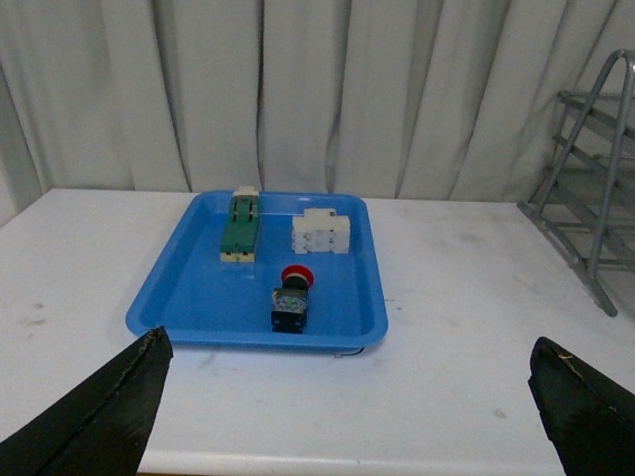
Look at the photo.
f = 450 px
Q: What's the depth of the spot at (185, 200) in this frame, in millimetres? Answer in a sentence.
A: Along the camera's viewing axis, the spot at (185, 200) is 722 millimetres out.
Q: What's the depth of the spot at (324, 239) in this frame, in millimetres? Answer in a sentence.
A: Along the camera's viewing axis, the spot at (324, 239) is 591 millimetres out.
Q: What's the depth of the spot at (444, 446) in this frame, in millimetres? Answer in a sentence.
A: Along the camera's viewing axis, the spot at (444, 446) is 365 millimetres out.
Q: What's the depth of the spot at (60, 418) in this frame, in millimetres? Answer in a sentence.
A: Along the camera's viewing axis, the spot at (60, 418) is 68 millimetres out.
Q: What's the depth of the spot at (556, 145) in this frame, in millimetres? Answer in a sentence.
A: Along the camera's viewing axis, the spot at (556, 145) is 685 millimetres out.
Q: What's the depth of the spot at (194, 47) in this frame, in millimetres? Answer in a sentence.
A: Along the camera's viewing axis, the spot at (194, 47) is 600 millimetres out.
